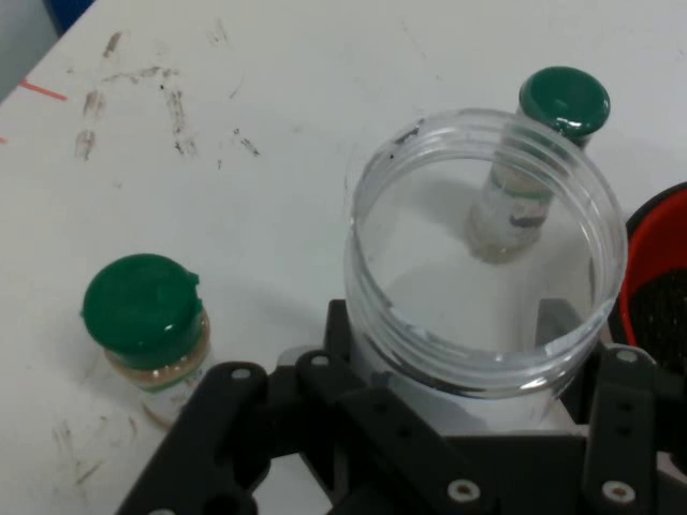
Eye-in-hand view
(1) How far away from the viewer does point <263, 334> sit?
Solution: 32.0 centimeters
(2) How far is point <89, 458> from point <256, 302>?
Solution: 10.2 centimeters
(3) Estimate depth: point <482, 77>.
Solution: 41.4 centimeters
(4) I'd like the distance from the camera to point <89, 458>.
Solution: 28.7 centimeters
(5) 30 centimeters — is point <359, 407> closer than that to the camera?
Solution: Yes
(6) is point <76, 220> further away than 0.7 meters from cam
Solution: No
